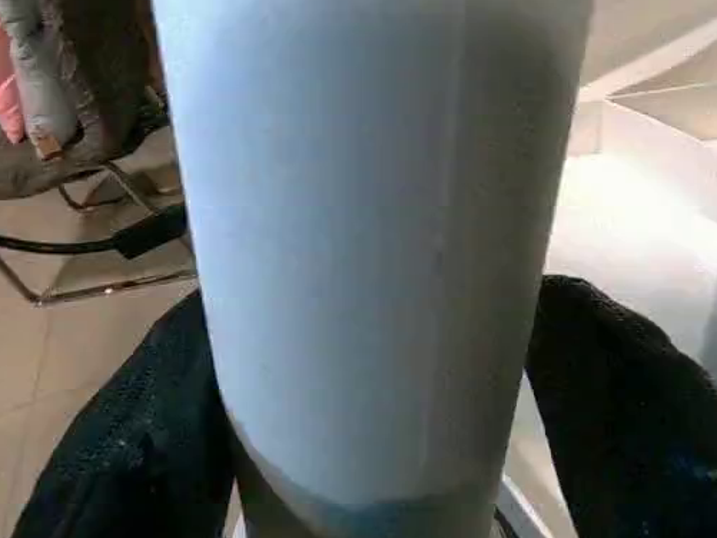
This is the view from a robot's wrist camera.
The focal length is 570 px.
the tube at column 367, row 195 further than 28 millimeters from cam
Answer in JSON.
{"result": true}
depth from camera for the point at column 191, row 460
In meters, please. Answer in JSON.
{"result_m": 0.068}
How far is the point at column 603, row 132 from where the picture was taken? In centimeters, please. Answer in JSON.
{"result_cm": 31.5}
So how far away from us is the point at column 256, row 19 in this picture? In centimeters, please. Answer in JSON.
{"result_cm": 4.4}
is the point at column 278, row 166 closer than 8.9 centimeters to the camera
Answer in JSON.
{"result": true}
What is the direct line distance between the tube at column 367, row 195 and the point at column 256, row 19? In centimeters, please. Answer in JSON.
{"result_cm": 1.7}
